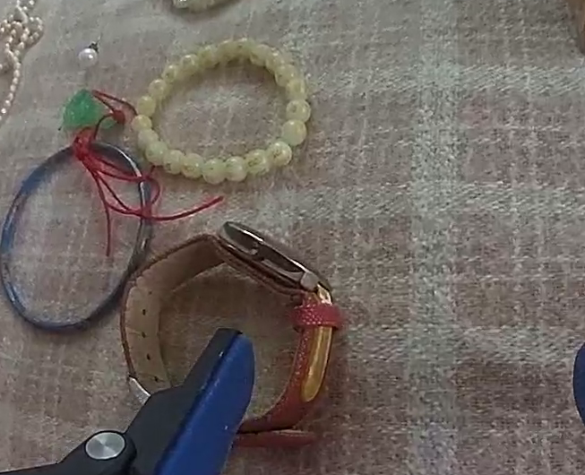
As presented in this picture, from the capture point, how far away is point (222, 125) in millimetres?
180

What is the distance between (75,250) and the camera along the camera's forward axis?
18.3cm

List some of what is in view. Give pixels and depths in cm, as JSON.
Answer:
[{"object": "green pendant", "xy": [78, 109], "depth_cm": 20.6}]

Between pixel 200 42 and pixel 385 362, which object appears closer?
pixel 385 362

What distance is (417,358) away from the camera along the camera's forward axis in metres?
0.132

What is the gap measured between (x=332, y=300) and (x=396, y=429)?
0.037 meters

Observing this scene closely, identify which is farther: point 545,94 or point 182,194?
point 182,194

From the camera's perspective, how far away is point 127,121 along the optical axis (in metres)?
0.195

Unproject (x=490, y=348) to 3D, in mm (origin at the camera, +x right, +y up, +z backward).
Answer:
(47, -28, -127)

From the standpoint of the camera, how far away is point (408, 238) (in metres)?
0.143

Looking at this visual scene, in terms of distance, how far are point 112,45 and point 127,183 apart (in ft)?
0.236

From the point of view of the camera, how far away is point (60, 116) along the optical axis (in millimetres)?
211

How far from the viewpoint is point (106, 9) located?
228 mm

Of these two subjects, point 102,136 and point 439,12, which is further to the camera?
point 102,136

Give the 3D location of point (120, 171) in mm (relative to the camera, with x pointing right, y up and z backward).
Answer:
(-61, 22, -187)

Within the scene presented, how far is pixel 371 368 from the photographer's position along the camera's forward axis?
136 mm

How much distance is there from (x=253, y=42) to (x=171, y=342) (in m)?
0.102

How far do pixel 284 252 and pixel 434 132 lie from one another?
0.183 feet
